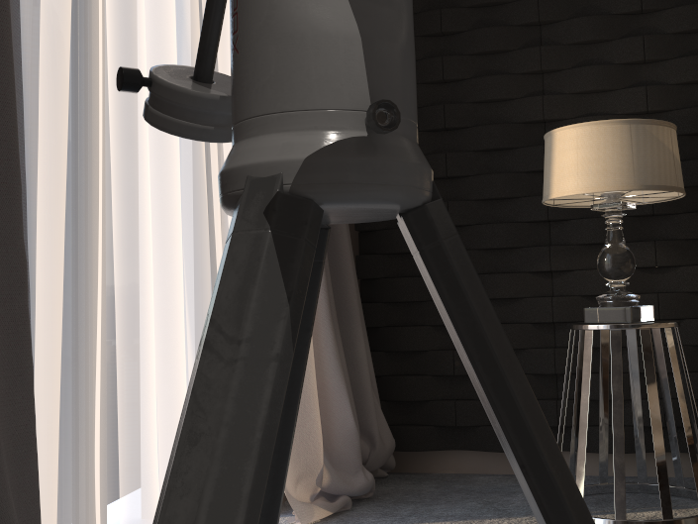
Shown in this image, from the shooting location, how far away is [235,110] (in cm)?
41

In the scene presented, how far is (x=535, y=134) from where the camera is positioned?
342 cm

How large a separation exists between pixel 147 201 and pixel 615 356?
5.10ft

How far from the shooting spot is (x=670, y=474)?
3257mm

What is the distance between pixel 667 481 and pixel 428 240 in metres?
2.41

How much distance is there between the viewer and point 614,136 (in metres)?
2.62

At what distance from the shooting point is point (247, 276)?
0.36 m

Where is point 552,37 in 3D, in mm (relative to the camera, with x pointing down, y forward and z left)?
(-900, 3409, -817)

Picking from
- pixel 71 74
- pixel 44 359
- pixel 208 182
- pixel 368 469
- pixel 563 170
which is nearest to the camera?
pixel 44 359

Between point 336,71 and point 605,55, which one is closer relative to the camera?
point 336,71

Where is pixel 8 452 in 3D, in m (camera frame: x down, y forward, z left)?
(0.21, 0.99, 0.37)

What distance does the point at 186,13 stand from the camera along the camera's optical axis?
2.08m

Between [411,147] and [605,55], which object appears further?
[605,55]

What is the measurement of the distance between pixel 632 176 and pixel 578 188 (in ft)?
0.54

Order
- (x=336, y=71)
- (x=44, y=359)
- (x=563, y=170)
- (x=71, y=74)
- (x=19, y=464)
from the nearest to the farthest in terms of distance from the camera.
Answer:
(x=336, y=71), (x=19, y=464), (x=44, y=359), (x=71, y=74), (x=563, y=170)

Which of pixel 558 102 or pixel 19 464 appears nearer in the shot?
pixel 19 464

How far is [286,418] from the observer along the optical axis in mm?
490

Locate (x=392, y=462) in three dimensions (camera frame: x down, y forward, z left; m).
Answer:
(0.80, 3.53, -0.18)

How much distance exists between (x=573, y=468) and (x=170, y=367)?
1.66 meters

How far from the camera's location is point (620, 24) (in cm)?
331

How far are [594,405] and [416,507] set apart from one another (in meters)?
0.83

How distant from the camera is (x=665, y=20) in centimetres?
326

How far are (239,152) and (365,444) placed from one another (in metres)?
3.00
